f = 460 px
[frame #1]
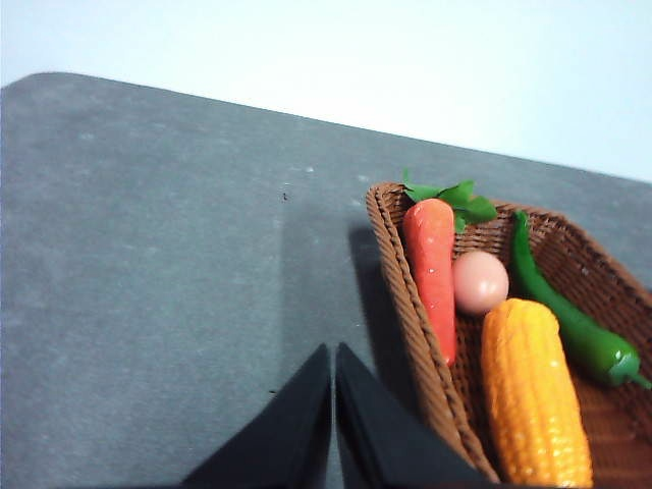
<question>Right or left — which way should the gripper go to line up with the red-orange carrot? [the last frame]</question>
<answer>right</answer>
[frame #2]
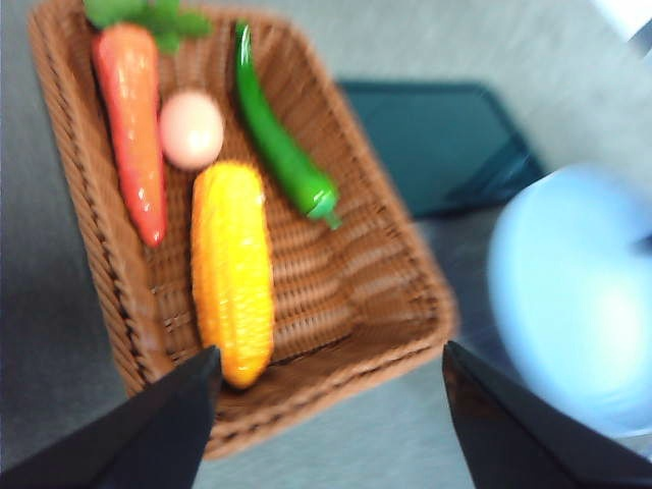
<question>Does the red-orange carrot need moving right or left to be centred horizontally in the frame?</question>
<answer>right</answer>
